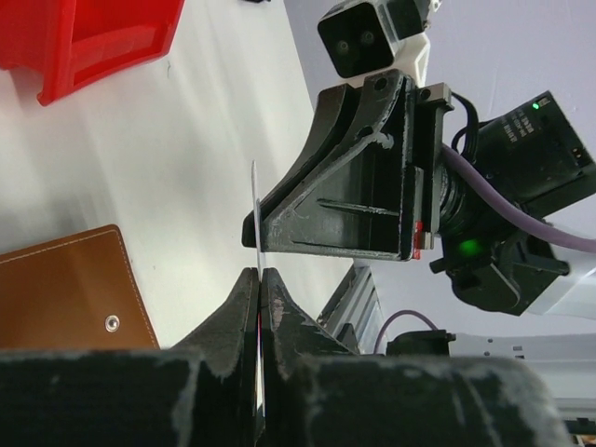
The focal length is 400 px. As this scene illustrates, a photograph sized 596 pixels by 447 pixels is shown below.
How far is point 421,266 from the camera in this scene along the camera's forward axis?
2.530 ft

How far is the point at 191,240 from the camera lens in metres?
0.318

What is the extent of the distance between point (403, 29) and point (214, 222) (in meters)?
0.209

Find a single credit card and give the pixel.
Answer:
[256, 199]

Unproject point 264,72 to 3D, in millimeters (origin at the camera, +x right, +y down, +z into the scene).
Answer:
(-44, -198, 523)

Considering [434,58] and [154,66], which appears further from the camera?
[434,58]

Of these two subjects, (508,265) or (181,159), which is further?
(181,159)

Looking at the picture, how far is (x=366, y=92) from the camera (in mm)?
219

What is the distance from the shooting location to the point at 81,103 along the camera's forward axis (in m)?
0.242

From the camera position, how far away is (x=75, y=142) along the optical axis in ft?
0.765

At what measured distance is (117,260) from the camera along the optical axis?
22.1 cm

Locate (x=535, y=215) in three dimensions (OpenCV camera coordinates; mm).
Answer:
(155, -5, 275)

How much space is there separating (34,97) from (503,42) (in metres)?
0.634

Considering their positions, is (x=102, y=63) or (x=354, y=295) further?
(x=354, y=295)

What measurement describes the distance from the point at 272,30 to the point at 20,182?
0.471m

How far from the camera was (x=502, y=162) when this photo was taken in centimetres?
25.7

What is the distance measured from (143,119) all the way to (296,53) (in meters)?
0.434

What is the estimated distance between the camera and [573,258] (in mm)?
307
